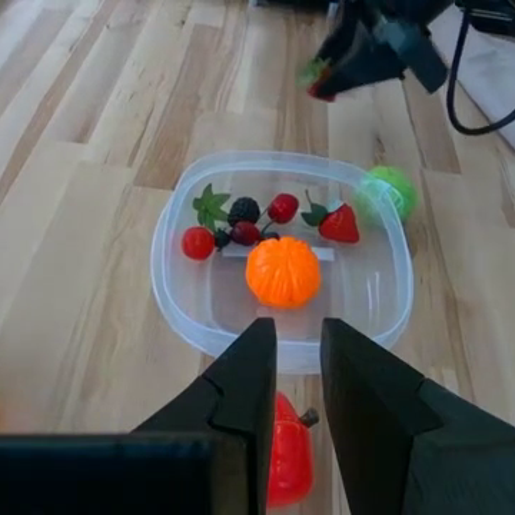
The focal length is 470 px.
Operator: Adding atmospheric haze in post, where far objects fade toward gray, which of the green ball or the red pepper-like fruit near x=291, y=455 would keep more of its original color?
Robot: the red pepper-like fruit
Operator: Shifting the red pepper-like fruit near x=291, y=455 which way, right or left in the camera view, would widen the horizontal gap between it and the small red tomato near x=198, y=243?
Robot: right
Operator: Which way could the red pepper-like fruit near x=291, y=455 slide in the image and risk hitting the green ball, right or left?
Robot: right
Operator: Sliding the orange fruit near x=283, y=266 toward the green ball? Push it right or left, as the camera sees it?
Robot: right
Operator: If I tell someone to run a cable straight from the camera to one object, which needs more cable, the red pepper-like fruit near x=291, y=455 or the strawberry near x=335, y=222?
Robot: the strawberry
Operator: From the camera's perspective, should a hand pushing the strawberry near x=335, y=222 sideways away from the gripper start on its right or left side?
Robot: left
